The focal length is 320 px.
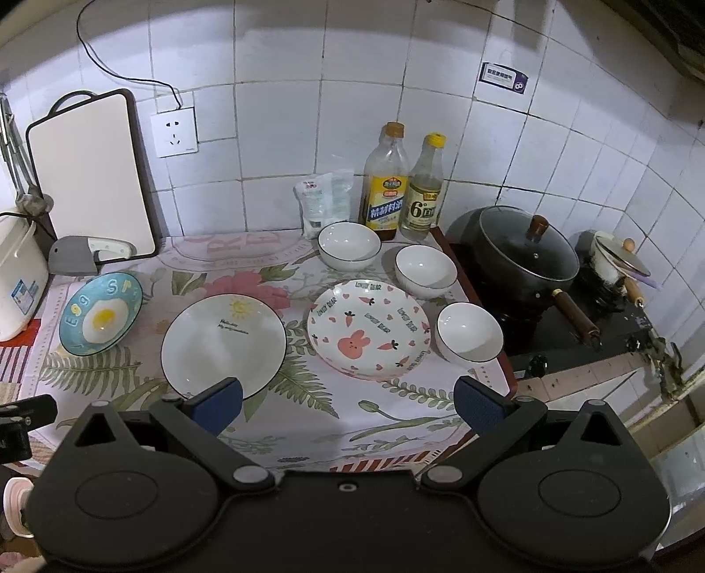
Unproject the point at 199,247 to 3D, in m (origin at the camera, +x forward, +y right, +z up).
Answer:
(0.642, -0.314, 0.129)

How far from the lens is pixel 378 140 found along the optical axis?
0.580 m

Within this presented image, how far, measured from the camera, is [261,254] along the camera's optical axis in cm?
64.5

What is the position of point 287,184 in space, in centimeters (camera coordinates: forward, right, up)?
(62.5, -11.9, 25.1)

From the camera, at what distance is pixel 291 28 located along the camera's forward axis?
38.2 centimetres

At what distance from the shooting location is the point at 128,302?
1.728ft

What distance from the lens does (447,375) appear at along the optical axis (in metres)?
0.510

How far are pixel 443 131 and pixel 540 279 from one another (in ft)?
1.152

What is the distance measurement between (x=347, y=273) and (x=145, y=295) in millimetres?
401

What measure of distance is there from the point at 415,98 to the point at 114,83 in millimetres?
558

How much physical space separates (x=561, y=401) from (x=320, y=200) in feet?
2.429

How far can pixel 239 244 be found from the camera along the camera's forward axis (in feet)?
2.156

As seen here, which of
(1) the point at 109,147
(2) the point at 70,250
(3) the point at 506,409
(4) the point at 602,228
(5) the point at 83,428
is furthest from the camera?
(4) the point at 602,228

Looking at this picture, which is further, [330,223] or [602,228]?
[602,228]

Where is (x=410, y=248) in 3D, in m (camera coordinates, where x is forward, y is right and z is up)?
(0.615, 0.123, 0.115)

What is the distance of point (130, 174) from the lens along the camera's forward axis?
1.583 feet

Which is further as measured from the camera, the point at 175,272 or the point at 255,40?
the point at 175,272

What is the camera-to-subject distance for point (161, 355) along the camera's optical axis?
0.440m

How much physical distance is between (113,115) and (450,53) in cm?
61.5

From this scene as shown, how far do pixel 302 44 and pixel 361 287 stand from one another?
445mm

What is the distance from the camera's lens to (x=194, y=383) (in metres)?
0.444

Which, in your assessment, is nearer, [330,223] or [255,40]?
[255,40]

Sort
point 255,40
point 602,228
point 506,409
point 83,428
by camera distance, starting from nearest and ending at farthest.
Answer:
point 83,428 < point 506,409 < point 255,40 < point 602,228
